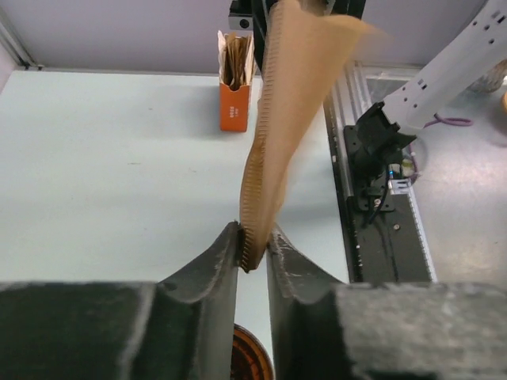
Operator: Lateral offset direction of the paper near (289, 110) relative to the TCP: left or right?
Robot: right
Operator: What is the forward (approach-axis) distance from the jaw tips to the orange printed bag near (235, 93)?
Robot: 40.0 centimeters
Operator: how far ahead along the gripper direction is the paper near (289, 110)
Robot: 2.5 centimeters
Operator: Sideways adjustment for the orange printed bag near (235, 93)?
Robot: left by 3.3 centimeters
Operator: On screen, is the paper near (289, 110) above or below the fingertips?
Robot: above
